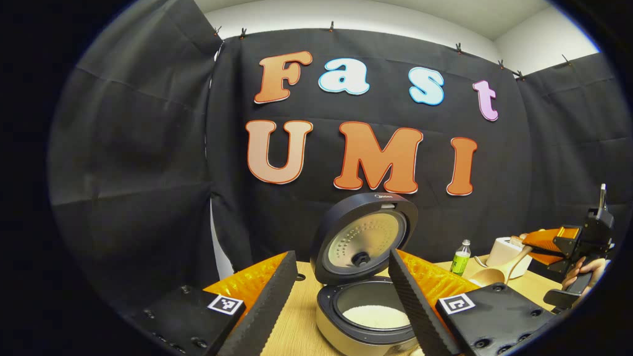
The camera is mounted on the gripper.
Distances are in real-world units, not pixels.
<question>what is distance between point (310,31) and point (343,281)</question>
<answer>Looks like 123.3cm.</answer>
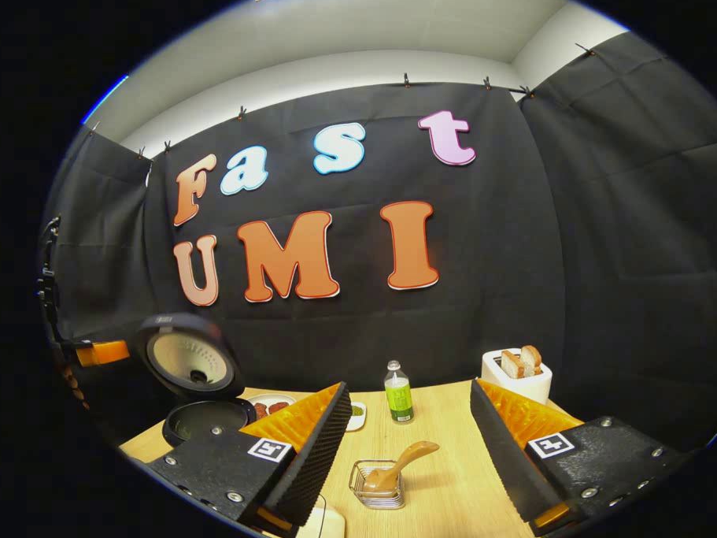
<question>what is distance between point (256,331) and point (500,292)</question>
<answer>Looks like 88.1cm.</answer>
